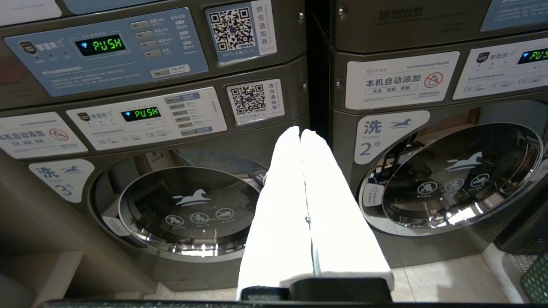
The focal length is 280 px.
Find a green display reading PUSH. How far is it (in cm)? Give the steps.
Location: (132, 116)
Edge pixels: (123, 117), (158, 111)
Span in pixels = sqrt((158 - 123)**2 + (117 - 111)**2) = 36 px
Real span ~ 6.8 cm
Distance = focal length * real span / span in pixels = 280 * 6.8 / 36 = 52.9 cm
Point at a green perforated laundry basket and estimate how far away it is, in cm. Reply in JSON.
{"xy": [535, 277], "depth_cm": 98.6}
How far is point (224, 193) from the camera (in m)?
0.751
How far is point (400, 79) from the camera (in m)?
0.520
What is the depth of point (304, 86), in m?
0.556
